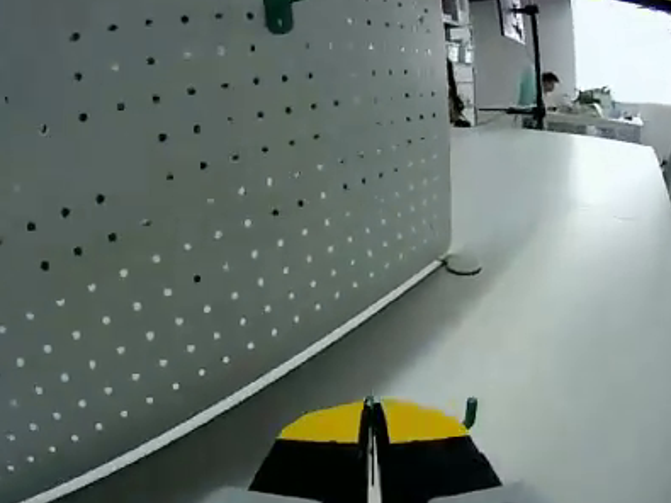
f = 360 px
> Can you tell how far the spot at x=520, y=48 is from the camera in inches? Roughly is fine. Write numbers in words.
one hundred fifty-five inches
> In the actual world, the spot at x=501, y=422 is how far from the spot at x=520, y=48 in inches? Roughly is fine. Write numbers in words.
two hundred nine inches
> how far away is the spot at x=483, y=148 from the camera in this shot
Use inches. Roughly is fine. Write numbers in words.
forty-seven inches
